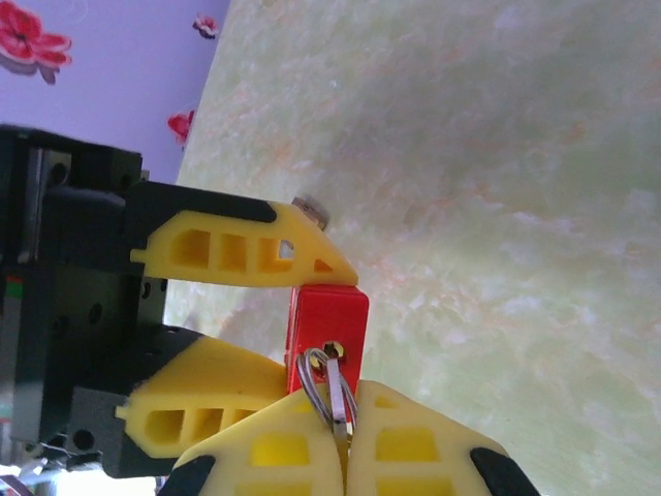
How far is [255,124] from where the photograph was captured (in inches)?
19.51

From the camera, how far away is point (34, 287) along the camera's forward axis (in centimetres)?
10.4

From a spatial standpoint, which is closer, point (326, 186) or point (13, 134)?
point (13, 134)

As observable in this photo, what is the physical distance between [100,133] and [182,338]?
60.5cm

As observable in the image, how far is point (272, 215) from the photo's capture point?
0.115m

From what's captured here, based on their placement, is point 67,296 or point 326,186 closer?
point 67,296

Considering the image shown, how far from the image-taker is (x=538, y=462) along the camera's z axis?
221 mm

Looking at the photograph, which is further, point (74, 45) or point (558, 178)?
point (74, 45)

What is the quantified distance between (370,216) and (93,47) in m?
0.544

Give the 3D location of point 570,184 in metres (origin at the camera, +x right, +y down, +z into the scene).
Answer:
(0.141, -0.038, 0.237)

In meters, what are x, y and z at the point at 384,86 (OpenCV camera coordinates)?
(0.046, -0.145, 0.358)

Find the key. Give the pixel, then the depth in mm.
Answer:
(340, 398), 76 mm

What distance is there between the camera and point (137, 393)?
11.2 centimetres

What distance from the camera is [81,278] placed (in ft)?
0.376

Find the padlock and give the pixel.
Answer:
(328, 310)

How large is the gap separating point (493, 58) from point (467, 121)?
0.048 m

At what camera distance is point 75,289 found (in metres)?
0.113

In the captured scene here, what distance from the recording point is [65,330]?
0.362 ft

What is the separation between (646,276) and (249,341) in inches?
13.36
